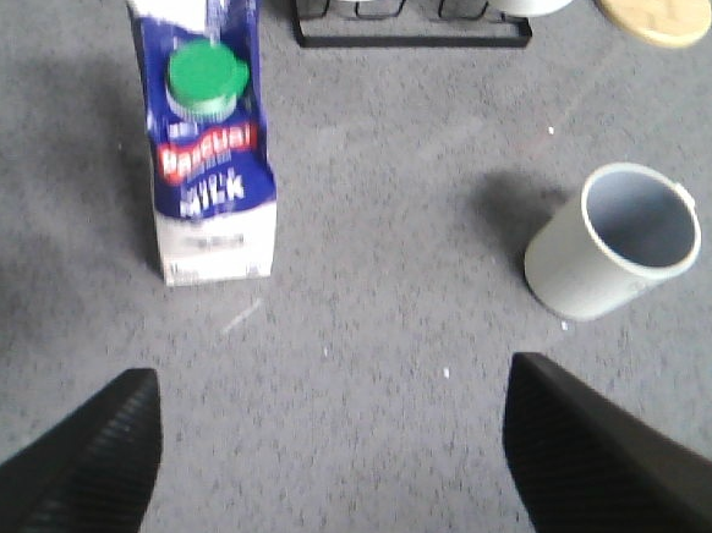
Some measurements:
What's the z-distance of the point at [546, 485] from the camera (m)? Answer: About 0.096 m.
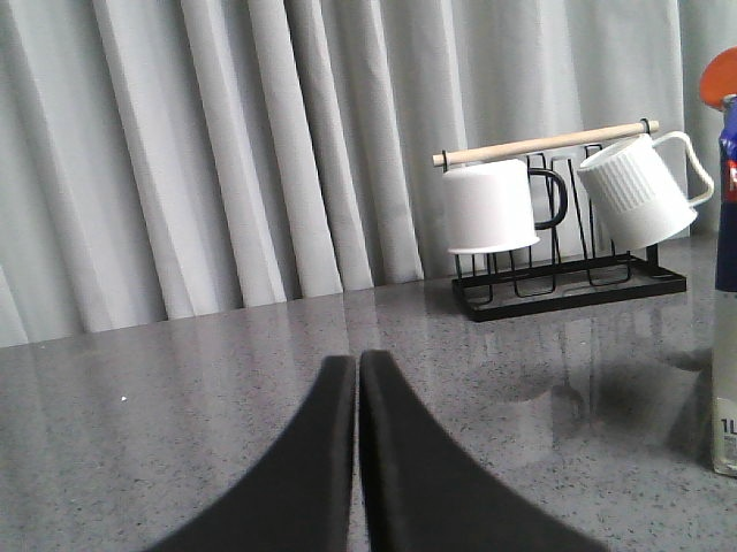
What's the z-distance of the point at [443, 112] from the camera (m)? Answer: About 0.771 m.
